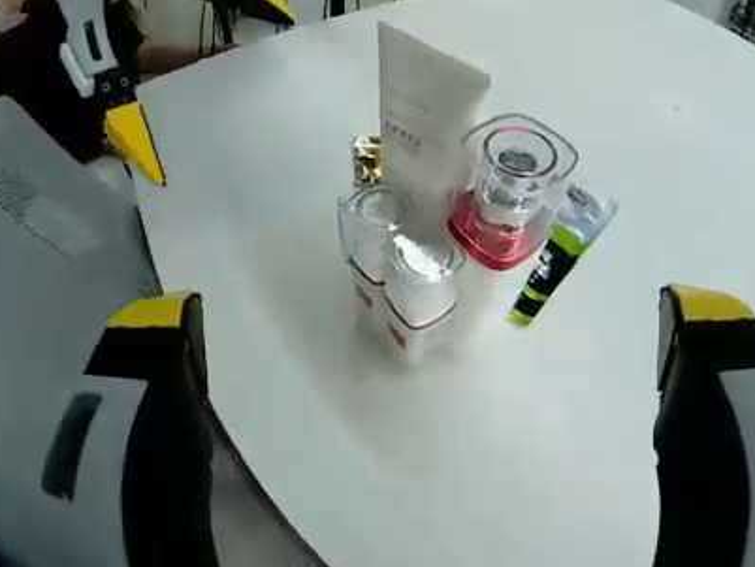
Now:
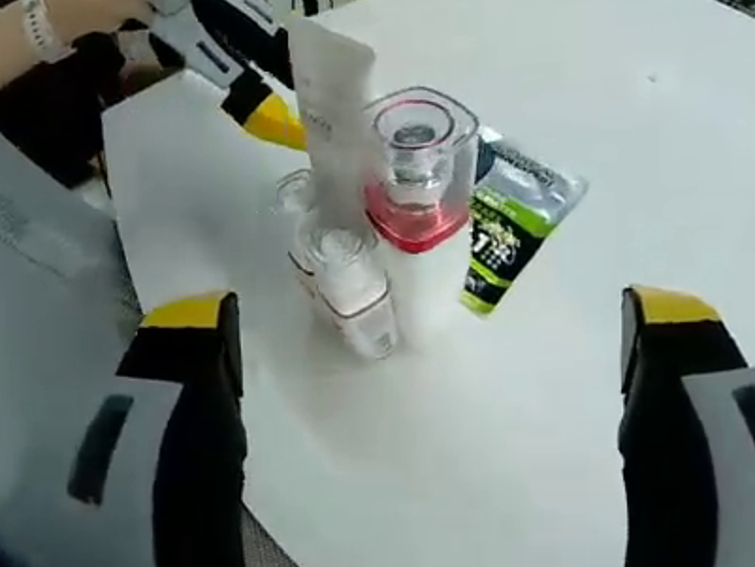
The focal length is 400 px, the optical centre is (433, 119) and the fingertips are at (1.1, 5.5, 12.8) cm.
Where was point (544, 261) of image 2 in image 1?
[578, 279]
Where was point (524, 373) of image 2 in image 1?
[558, 384]
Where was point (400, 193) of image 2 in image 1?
[492, 213]
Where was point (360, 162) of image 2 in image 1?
[448, 180]
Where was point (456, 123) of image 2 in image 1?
[559, 155]
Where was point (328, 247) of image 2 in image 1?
[415, 263]
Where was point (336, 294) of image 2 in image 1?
[408, 306]
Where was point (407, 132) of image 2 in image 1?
[514, 158]
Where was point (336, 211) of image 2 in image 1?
[418, 226]
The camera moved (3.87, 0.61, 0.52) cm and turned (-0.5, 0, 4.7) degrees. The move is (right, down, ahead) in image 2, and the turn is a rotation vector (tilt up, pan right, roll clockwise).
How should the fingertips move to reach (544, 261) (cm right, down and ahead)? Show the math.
In image 1: (578, 279)
Lens distortion: too large to triangulate
Estimated depth ≈ 27.2 cm
Right of the camera ≈ 8.2 cm
Down from the camera ≈ 10.4 cm
From the fingertips = (right, down, depth) − fingertips = (8.2, 10.4, 27.2) − (1.1, 5.5, 12.8) = (7.1, 4.9, 14.4) cm
Between the fingers? no
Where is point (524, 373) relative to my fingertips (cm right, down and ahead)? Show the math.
In image 1: (558, 384)
Lens distortion: too large to triangulate
Estimated depth ≈ 20.5 cm
Right of the camera ≈ 5.6 cm
Down from the camera ≈ 15.7 cm
From the fingertips = (right, down, depth) − fingertips = (5.6, 15.7, 20.5) − (1.1, 5.5, 12.8) = (4.5, 10.2, 7.7) cm
Between the fingers? no
